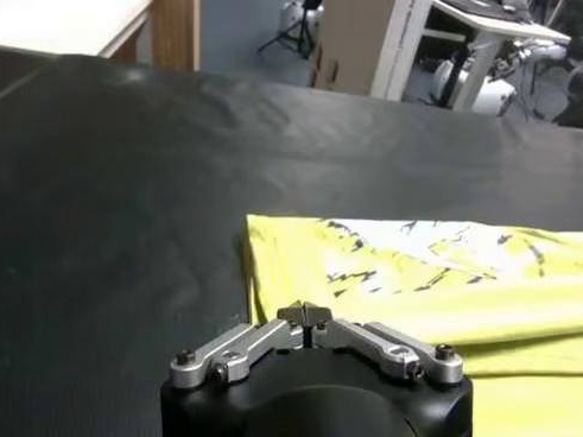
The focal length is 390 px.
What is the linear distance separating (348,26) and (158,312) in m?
1.401

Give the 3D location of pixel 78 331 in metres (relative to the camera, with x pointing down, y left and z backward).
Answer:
(0.070, 0.131, -0.237)

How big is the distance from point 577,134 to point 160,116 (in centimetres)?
63.8

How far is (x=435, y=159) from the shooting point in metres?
0.484

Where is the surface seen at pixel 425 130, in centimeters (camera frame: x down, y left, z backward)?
(-12.4, -18.8, -54.9)

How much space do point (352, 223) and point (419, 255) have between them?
0.065m

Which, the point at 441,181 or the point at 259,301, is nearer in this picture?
the point at 259,301

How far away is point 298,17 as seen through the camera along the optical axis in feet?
11.059

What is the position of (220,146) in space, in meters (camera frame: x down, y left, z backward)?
(-0.079, 0.079, -0.431)

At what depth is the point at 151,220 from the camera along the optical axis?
323mm

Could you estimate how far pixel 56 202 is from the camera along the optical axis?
0.321 metres

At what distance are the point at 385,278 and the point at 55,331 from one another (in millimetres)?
232

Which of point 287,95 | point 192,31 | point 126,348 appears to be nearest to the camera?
point 126,348

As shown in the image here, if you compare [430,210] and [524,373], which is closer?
[524,373]

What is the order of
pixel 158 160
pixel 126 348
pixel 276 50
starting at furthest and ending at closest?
pixel 276 50
pixel 158 160
pixel 126 348

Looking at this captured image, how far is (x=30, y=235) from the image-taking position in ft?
0.951

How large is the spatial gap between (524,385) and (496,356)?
2.2cm

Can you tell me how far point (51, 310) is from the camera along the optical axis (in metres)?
0.245

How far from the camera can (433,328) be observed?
27.3cm

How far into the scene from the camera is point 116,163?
37.7cm

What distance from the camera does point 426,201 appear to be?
41.0 cm

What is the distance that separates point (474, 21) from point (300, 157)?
3.903 feet

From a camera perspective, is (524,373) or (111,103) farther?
(111,103)
